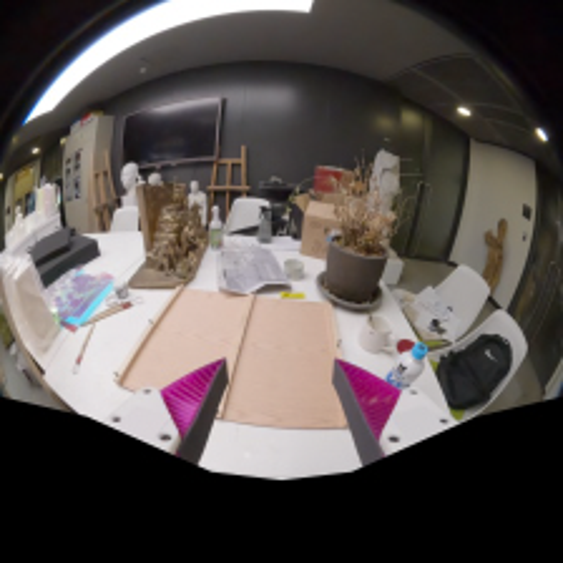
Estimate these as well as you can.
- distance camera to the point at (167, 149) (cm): 212.9
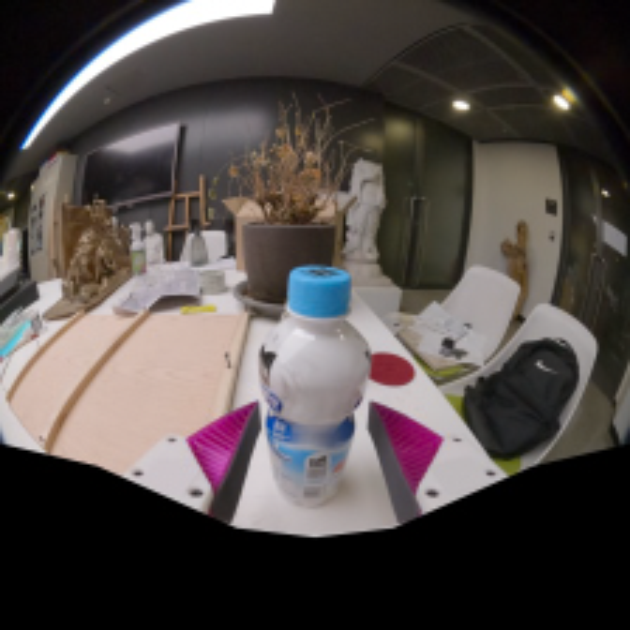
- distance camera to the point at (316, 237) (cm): 50.3
